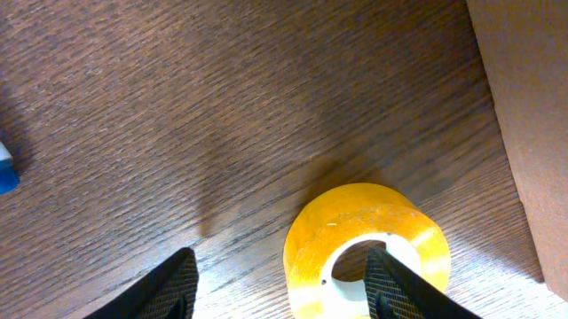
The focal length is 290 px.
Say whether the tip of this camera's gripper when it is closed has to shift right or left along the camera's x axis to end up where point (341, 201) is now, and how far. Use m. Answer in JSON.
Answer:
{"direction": "right", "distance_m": 0.020}

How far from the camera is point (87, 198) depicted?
0.100m

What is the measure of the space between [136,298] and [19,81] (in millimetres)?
79

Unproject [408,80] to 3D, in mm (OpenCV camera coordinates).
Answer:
(42, -27, 97)

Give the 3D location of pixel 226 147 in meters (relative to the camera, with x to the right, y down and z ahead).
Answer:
(-0.020, -0.004, 0.099)

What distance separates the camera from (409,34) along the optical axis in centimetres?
9.3

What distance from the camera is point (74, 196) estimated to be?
100mm

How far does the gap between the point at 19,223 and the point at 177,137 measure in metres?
0.065

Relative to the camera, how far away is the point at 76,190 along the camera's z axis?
0.100 metres

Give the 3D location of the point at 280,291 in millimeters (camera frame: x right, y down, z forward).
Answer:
(-1, 53, 116)

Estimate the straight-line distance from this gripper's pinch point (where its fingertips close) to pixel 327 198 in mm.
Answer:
26

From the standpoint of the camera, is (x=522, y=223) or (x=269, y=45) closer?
(x=269, y=45)

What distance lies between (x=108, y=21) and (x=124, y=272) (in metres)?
0.088

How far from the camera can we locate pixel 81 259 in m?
0.107

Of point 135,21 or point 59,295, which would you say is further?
point 59,295

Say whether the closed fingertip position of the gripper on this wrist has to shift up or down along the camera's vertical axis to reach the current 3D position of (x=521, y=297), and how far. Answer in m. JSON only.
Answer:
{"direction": "down", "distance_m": 0.027}

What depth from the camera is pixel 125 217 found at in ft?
0.339

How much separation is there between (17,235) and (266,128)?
9.7cm

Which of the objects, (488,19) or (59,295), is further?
(59,295)

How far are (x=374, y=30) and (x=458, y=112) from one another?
0.138 ft

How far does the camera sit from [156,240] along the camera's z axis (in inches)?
4.19

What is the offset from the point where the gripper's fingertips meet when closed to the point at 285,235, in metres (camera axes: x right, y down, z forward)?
(0.001, -0.005, 0.014)

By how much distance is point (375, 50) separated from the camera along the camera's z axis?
0.307 feet

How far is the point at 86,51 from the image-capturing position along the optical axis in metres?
0.088

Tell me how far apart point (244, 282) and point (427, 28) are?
112mm
